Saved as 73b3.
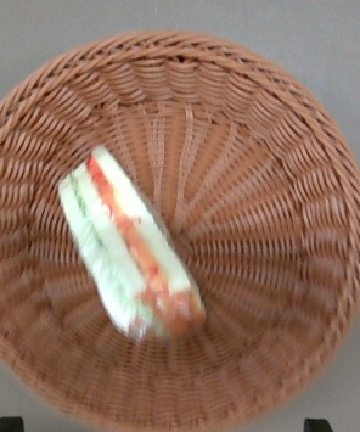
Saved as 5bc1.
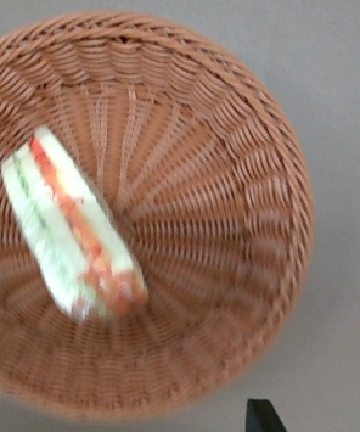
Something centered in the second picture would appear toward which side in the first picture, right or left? Right
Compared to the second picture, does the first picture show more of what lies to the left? Yes
